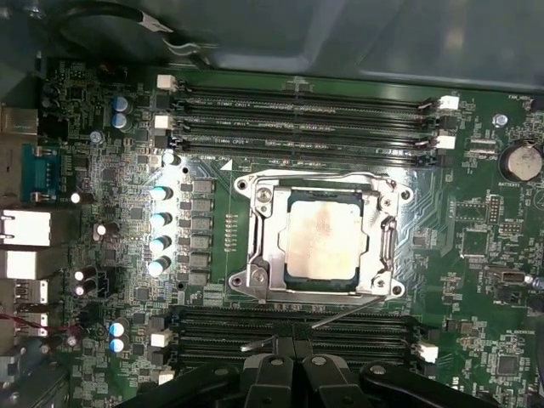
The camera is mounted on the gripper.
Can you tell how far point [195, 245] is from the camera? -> ~7.4 inches
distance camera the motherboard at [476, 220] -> ~7.8 inches
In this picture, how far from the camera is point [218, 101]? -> ~7.4 inches
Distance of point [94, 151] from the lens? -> ~7.4 inches
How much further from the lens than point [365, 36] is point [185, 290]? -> ~2.1 inches
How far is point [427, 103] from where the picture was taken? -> ~7.2 inches
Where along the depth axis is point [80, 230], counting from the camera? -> ~7.5 inches
